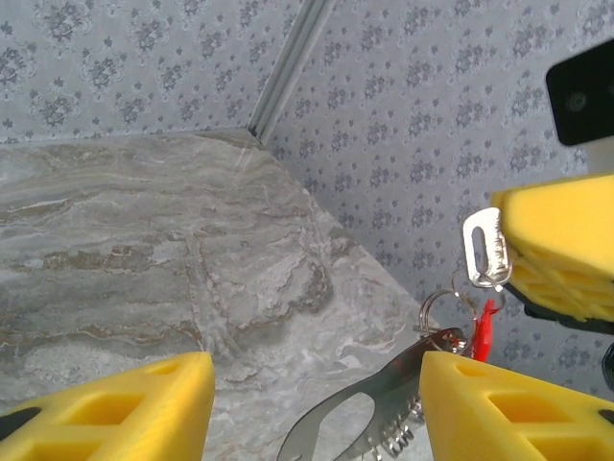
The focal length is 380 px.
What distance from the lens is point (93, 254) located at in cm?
44.8

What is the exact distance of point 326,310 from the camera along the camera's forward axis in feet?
1.868

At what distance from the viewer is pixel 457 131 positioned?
65.1 cm

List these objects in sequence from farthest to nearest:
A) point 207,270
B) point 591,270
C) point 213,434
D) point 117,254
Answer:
1. point 207,270
2. point 117,254
3. point 213,434
4. point 591,270

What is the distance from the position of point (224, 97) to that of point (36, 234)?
0.449 metres

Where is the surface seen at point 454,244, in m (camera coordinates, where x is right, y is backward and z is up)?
(0.267, -0.705, -0.025)

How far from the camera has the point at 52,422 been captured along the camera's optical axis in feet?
0.200

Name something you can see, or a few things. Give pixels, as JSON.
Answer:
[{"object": "red-headed key", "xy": [486, 331]}, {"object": "small wire ring", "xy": [436, 309]}, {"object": "grey oval keyring", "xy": [357, 415]}]

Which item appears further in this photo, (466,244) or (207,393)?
(466,244)

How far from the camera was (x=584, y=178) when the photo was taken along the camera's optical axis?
116mm

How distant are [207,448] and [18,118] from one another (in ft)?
1.616

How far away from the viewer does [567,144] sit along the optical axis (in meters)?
0.182

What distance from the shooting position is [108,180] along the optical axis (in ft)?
1.775

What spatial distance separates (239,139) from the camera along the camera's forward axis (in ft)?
2.608

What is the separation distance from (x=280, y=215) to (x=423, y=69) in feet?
1.179

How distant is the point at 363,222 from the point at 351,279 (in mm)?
195

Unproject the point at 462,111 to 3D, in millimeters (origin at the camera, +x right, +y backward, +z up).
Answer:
(257, -637, 203)

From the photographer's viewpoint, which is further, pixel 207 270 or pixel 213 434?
pixel 207 270
